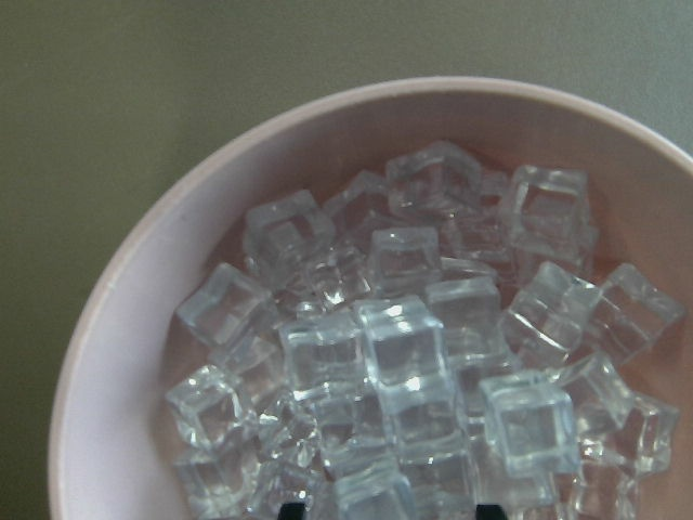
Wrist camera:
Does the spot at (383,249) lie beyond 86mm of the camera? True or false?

True.

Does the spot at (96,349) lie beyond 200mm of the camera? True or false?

False.

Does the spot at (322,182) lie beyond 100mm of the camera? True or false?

True.

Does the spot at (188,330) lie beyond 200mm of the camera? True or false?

False.

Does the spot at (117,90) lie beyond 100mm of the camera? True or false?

True.

